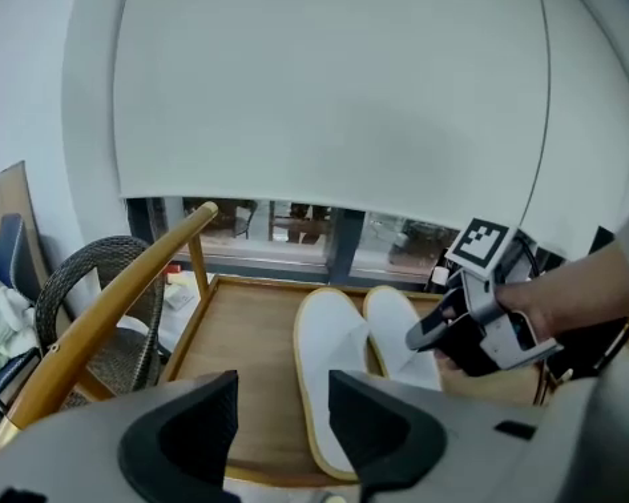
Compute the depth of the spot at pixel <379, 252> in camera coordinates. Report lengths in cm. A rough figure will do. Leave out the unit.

120

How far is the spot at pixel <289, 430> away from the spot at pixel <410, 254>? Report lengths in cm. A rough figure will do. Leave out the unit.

119

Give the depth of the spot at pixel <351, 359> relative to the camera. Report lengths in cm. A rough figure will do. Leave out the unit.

25

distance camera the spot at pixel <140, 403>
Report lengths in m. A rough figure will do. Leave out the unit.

0.04

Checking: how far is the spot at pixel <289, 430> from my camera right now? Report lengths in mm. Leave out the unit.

167

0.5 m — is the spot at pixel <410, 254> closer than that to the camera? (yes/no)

No.

